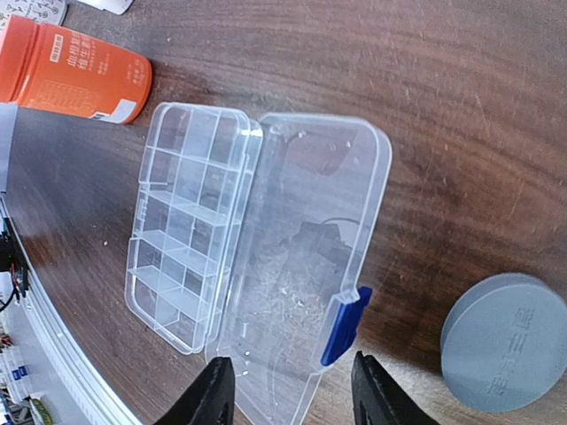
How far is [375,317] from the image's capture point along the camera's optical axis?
115 mm

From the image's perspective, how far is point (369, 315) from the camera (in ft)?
0.381

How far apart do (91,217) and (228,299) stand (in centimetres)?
16.1

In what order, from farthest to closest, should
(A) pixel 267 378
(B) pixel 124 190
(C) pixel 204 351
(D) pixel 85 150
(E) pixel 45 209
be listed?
(E) pixel 45 209 → (D) pixel 85 150 → (B) pixel 124 190 → (C) pixel 204 351 → (A) pixel 267 378

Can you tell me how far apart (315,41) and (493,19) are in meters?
0.082

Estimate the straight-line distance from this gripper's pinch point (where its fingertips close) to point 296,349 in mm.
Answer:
39

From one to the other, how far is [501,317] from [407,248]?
45mm

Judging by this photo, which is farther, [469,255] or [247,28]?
[247,28]

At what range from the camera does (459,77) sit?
9.7cm

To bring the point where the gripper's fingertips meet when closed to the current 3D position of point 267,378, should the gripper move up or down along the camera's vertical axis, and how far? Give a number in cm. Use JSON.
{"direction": "down", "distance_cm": 3.2}

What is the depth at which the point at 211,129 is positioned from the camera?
14.6 cm

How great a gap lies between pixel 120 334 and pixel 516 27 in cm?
31.7

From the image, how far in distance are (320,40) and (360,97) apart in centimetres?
3.6

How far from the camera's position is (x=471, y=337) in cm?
8.0

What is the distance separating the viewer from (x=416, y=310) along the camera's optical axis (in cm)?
10.7

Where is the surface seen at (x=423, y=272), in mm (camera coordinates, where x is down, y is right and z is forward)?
(24, 52, 106)

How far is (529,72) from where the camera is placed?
83 mm

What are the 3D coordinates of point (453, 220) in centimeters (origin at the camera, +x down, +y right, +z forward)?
(0.4, 6.2, 10.1)

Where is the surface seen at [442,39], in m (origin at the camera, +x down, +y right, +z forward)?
(-0.070, 0.064, 0.099)

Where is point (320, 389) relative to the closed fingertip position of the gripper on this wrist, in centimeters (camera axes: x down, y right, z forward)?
(3.1, 1.4, 3.5)

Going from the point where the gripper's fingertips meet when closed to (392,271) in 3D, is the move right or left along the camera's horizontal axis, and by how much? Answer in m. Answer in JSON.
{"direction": "right", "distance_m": 0.039}

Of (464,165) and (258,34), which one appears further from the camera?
(258,34)

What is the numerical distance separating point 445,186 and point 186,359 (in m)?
0.175

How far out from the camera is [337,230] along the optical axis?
4.73 inches

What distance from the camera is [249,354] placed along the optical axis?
0.144 m

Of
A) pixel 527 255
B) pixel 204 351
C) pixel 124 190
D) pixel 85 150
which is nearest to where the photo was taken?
pixel 527 255
